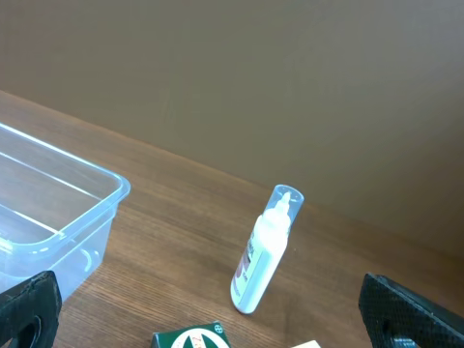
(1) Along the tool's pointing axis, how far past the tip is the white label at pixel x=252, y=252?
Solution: 18 cm
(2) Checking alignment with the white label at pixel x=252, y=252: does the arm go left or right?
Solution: right
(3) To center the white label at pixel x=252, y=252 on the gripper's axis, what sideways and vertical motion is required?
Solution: 3 cm right; 13 cm down
